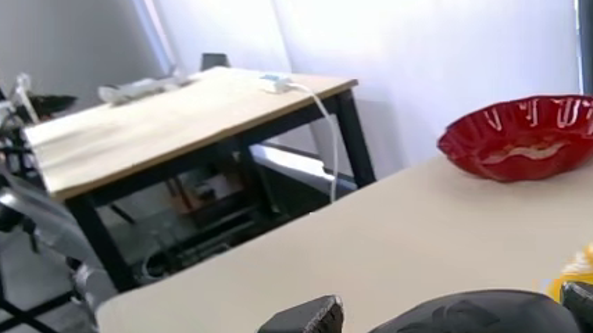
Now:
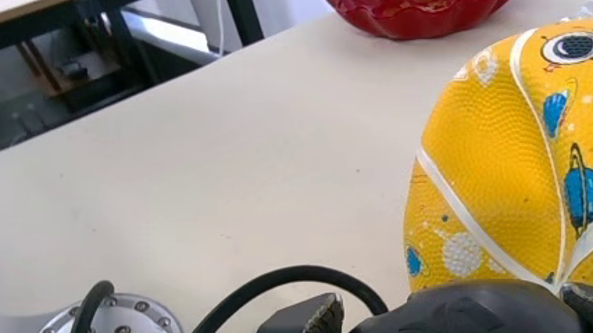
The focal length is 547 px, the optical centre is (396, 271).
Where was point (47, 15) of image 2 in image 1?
[193, 156]
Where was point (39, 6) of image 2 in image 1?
[189, 148]
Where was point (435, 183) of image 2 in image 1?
out of view
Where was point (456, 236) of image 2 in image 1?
out of view
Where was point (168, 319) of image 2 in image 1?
out of view
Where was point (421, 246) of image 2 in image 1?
out of view
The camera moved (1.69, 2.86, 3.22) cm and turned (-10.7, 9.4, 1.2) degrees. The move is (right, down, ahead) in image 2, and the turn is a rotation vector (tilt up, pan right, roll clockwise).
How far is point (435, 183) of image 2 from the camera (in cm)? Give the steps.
In image 1: out of view, so can't triangulate
Depth by eye: about 22.1 cm
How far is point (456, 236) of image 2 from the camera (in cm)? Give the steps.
In image 1: out of view, so can't triangulate
Depth by eye: about 20.8 cm
